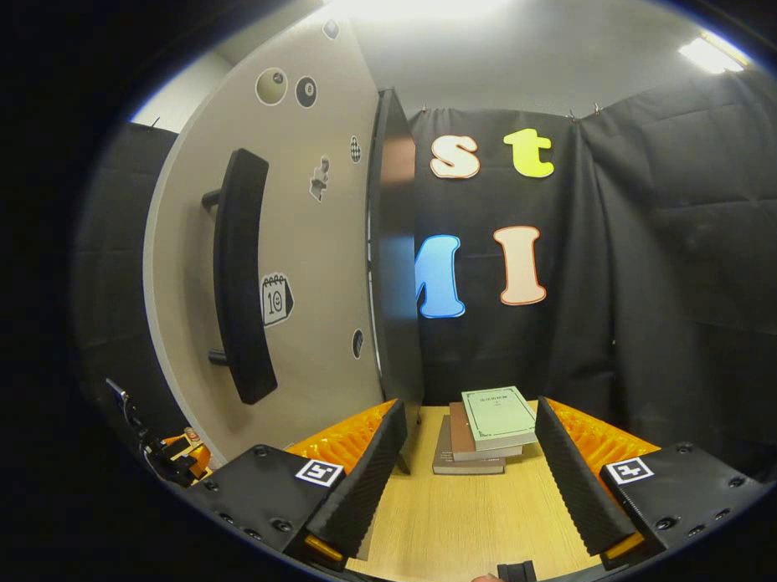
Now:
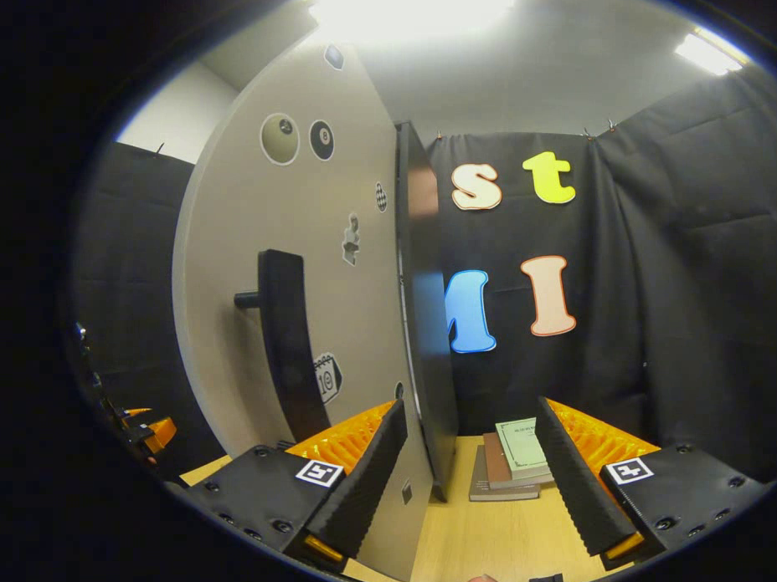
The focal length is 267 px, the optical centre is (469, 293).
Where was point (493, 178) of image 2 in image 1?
[473, 150]
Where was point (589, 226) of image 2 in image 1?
[566, 201]
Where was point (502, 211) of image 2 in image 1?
[479, 181]
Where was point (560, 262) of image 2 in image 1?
[533, 233]
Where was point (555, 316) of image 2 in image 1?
[525, 286]
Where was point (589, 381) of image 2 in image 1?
[557, 355]
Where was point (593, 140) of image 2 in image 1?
[577, 121]
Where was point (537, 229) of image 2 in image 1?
[512, 200]
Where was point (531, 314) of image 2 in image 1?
[501, 282]
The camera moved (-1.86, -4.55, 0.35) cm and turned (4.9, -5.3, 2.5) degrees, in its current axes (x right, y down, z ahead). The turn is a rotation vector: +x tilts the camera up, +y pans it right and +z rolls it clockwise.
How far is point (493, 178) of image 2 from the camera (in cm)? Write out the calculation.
In image 1: (473, 150)
Lens distortion: too large to triangulate
Estimated depth ≈ 88.5 cm
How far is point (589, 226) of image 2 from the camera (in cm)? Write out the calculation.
In image 1: (566, 201)
Lens distortion: too large to triangulate
Estimated depth ≈ 87.2 cm
